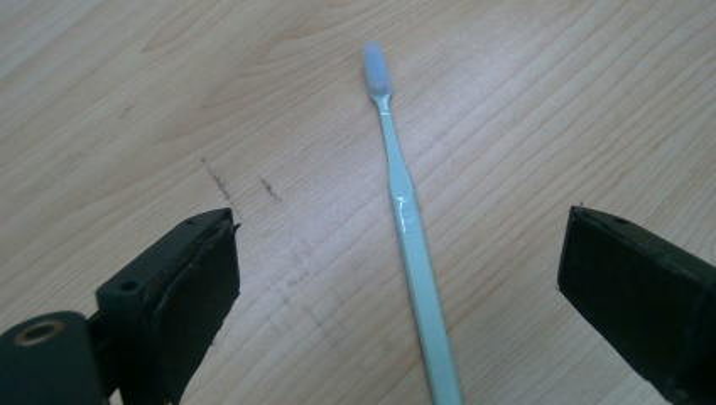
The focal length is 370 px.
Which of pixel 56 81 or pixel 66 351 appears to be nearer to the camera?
pixel 66 351

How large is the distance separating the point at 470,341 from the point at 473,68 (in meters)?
0.144

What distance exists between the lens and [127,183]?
0.207 m

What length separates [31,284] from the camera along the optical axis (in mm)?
202

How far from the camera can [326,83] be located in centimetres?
20.7

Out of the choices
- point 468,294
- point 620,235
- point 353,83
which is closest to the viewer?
point 620,235

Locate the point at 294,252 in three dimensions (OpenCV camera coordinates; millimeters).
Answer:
(-33, 26, 192)

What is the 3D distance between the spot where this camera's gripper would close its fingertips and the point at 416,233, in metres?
0.074

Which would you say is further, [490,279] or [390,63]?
[390,63]

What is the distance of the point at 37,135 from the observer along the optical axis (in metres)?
0.217

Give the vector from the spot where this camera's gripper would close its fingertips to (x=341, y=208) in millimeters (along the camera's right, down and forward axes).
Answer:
(-18, -5, 81)

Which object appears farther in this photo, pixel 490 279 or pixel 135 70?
pixel 135 70

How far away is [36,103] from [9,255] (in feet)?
0.300

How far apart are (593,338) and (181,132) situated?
0.788 ft

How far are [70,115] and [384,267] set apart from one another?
0.207m

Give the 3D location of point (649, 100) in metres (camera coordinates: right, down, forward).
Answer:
(0.151, -0.053, 0.189)

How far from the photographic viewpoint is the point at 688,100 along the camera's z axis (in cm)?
18.7

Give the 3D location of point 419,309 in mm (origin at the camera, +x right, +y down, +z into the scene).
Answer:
(30, 52, 177)

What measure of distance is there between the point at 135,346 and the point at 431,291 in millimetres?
140

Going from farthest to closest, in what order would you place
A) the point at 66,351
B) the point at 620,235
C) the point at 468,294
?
1. the point at 468,294
2. the point at 620,235
3. the point at 66,351

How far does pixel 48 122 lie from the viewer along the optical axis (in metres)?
0.219

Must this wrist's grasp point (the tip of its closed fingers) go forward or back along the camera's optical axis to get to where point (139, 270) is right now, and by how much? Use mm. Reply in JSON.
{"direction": "back", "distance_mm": 48}

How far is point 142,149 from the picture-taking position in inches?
8.26

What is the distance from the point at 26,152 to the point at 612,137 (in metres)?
0.330

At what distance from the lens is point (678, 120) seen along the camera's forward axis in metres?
0.186

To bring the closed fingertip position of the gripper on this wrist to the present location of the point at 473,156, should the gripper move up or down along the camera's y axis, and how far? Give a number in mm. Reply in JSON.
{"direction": "up", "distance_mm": 32}

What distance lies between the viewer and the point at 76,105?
0.718 ft
